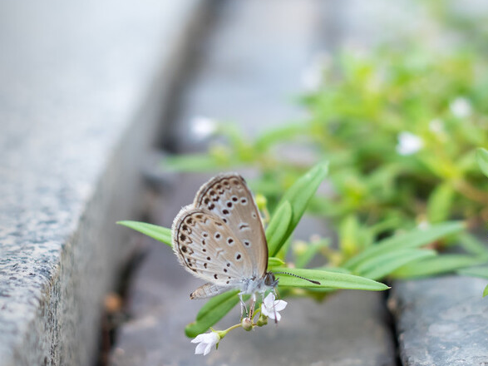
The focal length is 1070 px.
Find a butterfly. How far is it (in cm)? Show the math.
Position in the image: (224, 240)
Endpoints: (204, 185), (252, 309)
Apparent size = sqrt((252 - 204)**2 + (309 - 185)**2) = 133 px
Real size ~ 1.5 cm
Distance = focal length * real size / apparent size = 1070 * 1.5 / 133 = 12.1 cm
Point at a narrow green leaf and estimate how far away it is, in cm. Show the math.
Position in the image: (407, 241)
Endpoints: (346, 263), (463, 223)
Apparent size = sqrt((463 - 346)**2 + (263 - 223)**2) = 124 px
Real size ~ 1.7 cm
Distance = focal length * real size / apparent size = 1070 * 1.7 / 124 = 14.7 cm
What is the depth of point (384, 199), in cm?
17.5
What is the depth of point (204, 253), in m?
0.125
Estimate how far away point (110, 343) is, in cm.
15.4
